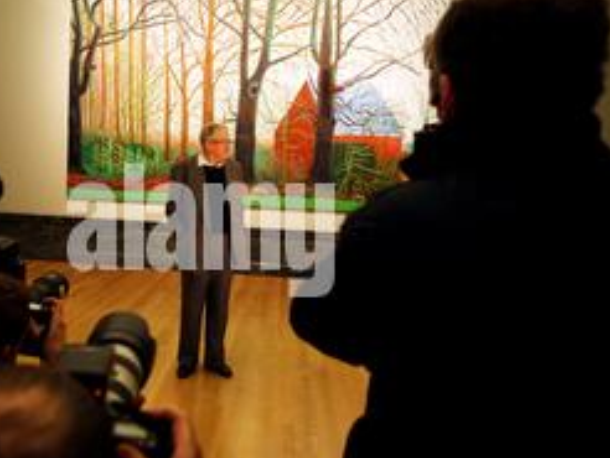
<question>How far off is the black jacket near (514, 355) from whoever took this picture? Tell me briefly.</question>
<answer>1.206 meters.</answer>
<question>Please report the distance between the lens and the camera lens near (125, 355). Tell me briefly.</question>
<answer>Somewhere near 1.228 meters.</answer>
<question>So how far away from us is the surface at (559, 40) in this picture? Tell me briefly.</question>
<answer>About 1.129 meters from the camera.</answer>
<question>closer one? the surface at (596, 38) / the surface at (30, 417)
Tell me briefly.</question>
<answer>Should be the surface at (30, 417).</answer>
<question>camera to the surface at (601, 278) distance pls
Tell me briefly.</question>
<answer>Roughly 1.174 meters from the viewpoint.</answer>
